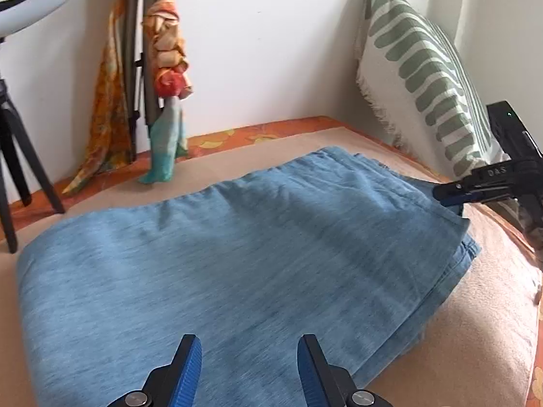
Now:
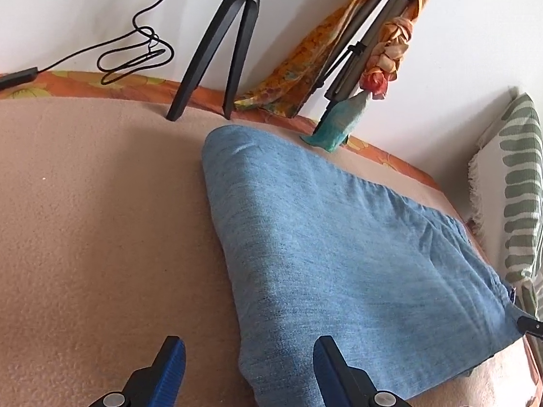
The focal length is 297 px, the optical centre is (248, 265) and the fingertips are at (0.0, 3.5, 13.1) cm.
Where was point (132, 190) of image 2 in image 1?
out of view
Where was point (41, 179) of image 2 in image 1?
out of view
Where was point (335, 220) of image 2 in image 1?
[139, 275]
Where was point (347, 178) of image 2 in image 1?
[159, 207]
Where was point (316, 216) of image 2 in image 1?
[107, 291]
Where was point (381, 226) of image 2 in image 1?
[216, 232]
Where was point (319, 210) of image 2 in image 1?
[114, 276]
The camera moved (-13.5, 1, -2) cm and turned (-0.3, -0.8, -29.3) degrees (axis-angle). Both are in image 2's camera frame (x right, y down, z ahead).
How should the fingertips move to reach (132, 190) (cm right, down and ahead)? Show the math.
Match in image 1: out of view, so can't triangulate
Estimated depth ≈ 19.6 cm
Right of the camera ≈ -8.3 cm
Down from the camera ≈ -5.4 cm
Offset = (right, down, depth) − fingertips = (-8.3, -5.4, 19.6) − (0.0, 3.5, 13.1) = (-8.3, -8.9, 6.5) cm
If I closed now, would that point be between the fingertips? no
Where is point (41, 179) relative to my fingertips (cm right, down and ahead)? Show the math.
Match in image 1: out of view, so can't triangulate
Estimated depth ≈ 16.4 cm
Right of the camera ≈ -14.5 cm
Down from the camera ≈ -6.1 cm
Offset = (right, down, depth) − fingertips = (-14.5, -6.1, 16.4) − (0.0, 3.5, 13.1) = (-14.5, -9.6, 3.3) cm
If I closed now, would that point be between the fingertips? no
